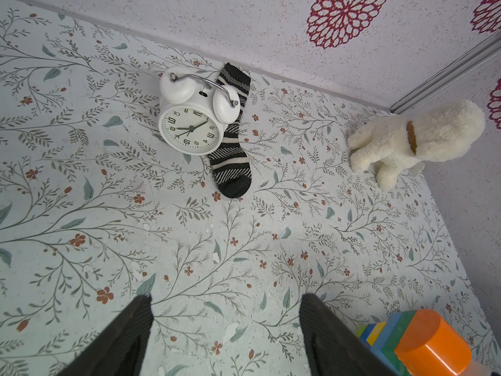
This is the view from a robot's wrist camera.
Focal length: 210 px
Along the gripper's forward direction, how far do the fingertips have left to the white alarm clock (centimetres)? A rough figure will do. Around 24 cm.
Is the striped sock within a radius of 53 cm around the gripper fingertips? Yes.
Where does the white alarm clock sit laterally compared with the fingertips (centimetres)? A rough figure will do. Left: 4 cm.
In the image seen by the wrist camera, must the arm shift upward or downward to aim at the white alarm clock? Up.
